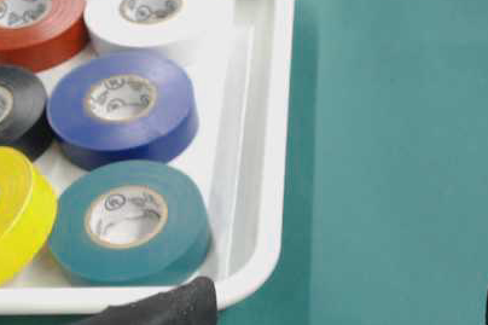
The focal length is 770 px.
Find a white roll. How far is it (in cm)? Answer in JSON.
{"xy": [168, 18], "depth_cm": 43.3}
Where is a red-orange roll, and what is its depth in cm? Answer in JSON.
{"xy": [25, 24], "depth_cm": 43.4}
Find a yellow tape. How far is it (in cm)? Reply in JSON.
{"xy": [5, 199], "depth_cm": 33.2}
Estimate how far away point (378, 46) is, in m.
0.45
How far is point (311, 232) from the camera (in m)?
0.37
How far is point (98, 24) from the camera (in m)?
0.43
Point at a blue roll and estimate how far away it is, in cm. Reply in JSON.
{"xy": [126, 105], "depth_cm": 41.6}
